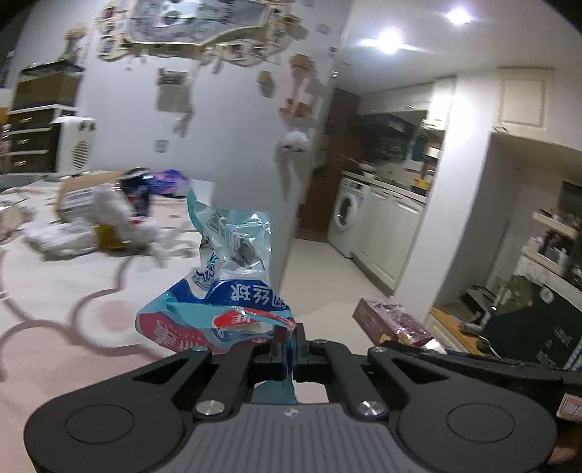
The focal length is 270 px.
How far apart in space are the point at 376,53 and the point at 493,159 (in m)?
1.313

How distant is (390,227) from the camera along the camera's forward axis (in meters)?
2.260

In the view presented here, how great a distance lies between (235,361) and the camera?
0.286ft

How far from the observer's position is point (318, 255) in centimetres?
287.1

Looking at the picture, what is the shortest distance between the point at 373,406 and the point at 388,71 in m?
2.792

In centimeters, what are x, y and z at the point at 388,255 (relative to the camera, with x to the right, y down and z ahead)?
(85.2, -8.8, 225.8)

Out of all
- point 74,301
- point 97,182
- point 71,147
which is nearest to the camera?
point 74,301

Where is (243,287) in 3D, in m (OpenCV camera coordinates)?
(-0.027, 0.012, 0.152)

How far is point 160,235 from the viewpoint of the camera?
0.386 meters

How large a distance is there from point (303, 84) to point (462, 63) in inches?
53.71

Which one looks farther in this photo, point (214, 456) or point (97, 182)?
point (97, 182)

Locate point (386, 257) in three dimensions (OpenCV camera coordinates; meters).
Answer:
(0.841, -0.079, 2.285)

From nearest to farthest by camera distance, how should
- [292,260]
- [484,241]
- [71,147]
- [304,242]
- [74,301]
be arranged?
[74,301] < [71,147] < [484,241] < [292,260] < [304,242]

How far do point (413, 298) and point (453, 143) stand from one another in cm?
118.9

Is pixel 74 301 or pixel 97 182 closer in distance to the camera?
pixel 74 301

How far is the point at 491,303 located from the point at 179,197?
192.9 centimetres

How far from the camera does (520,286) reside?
3.649 ft

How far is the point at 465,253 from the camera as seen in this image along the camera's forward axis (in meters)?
1.545

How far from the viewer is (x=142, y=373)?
7.3 centimetres

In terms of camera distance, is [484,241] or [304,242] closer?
[484,241]

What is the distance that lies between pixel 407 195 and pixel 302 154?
1.281 metres

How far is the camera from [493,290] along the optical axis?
161.2 cm

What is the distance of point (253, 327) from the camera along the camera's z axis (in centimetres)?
13.0
